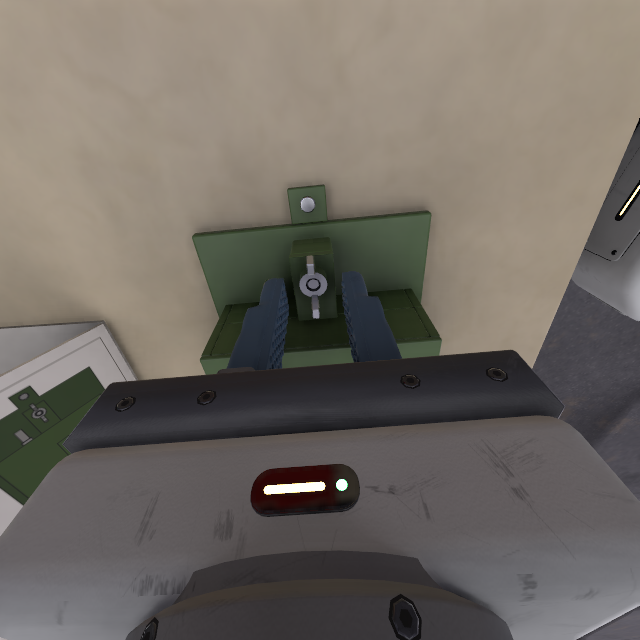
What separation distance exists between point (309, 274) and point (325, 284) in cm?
1.7

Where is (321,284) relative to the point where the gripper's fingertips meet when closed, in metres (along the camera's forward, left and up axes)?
(0.005, -0.004, 0.004)

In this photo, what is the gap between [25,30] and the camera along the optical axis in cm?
14.3

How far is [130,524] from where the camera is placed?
0.049 metres

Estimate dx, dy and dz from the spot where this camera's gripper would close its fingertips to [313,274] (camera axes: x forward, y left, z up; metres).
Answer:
(-0.009, 0.000, 0.008)

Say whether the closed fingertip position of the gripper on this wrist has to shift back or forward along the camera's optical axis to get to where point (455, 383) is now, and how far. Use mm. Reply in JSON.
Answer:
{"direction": "back", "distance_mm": 94}

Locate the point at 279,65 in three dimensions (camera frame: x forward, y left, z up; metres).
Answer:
(0.153, 0.021, 0.133)

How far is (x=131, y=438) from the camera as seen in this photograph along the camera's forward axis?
64 millimetres

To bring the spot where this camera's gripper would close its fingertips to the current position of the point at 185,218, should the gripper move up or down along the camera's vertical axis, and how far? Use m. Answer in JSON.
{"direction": "up", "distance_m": 0.052}

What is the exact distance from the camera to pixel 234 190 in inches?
7.31

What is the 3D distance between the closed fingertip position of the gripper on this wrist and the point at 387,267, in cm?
7.2

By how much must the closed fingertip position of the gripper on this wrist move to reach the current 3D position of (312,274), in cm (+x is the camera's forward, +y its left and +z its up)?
(-0.9, 0.1, 0.8)

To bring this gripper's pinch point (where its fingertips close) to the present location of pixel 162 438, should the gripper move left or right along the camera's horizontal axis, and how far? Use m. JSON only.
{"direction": "left", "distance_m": 0.032}

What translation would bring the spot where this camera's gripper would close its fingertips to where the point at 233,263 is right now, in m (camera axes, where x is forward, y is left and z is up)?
(0.042, 0.058, 0.023)

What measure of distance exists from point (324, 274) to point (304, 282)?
1.3 cm

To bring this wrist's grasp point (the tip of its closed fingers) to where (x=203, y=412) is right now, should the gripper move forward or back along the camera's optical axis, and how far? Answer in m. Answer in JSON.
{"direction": "back", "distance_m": 0.094}

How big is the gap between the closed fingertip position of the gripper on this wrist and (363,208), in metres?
0.073

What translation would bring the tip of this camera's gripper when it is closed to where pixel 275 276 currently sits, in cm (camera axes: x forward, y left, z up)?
(4.8, 2.9, 1.5)

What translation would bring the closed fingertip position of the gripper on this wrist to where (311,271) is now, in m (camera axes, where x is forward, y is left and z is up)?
(-0.010, 0.001, 0.009)

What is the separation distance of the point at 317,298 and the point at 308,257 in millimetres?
27
